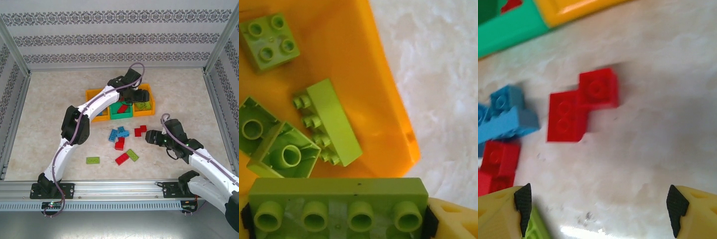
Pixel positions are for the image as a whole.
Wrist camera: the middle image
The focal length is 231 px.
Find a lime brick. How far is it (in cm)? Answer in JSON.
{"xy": [337, 193], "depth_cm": 7.9}
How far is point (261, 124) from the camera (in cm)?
15.2
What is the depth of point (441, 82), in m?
0.271
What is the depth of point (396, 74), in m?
0.237
